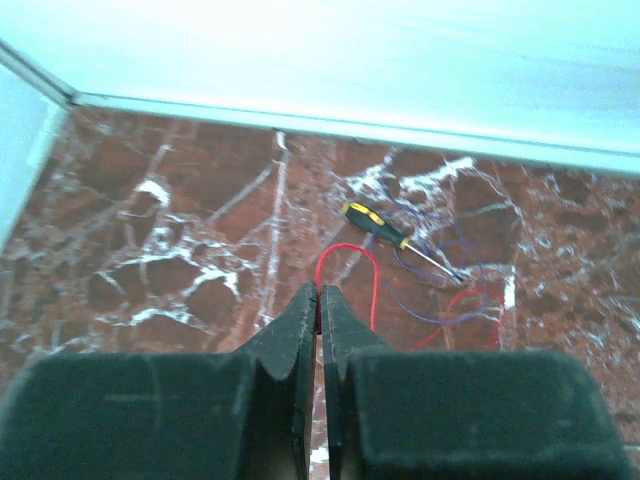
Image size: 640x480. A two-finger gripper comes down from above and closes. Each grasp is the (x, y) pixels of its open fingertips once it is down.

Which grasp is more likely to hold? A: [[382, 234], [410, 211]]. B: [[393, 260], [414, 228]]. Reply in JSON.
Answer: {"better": "B", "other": "finger_hits_object"}

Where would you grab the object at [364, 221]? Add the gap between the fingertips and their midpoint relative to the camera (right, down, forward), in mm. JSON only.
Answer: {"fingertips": [[372, 245], [391, 215]], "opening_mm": 43, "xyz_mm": [70, -15, 465]}

